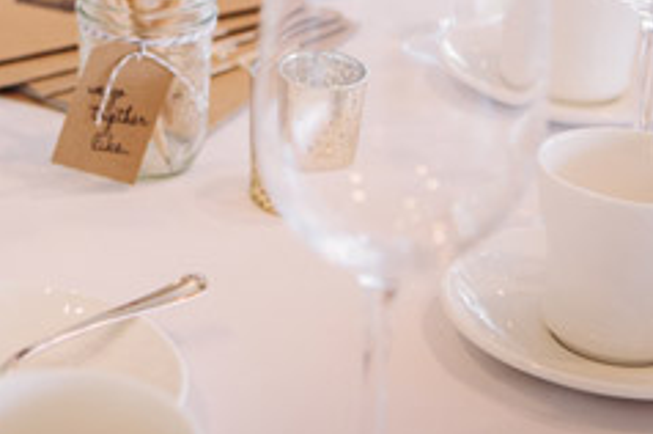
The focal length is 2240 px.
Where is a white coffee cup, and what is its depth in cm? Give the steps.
Location: (629, 240)
Endpoints: (613, 361), (640, 133)
Size in pixels = √((640 − 613)² + (361 − 133)²) = 230 px
Actual size ≈ 9.3 cm
Depth = focal length × actual size ÷ size in pixels = 2240 × 9.3 ÷ 230 = 90.6 cm
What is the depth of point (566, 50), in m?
1.16
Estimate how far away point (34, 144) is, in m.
1.14
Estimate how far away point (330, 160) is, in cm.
84.6
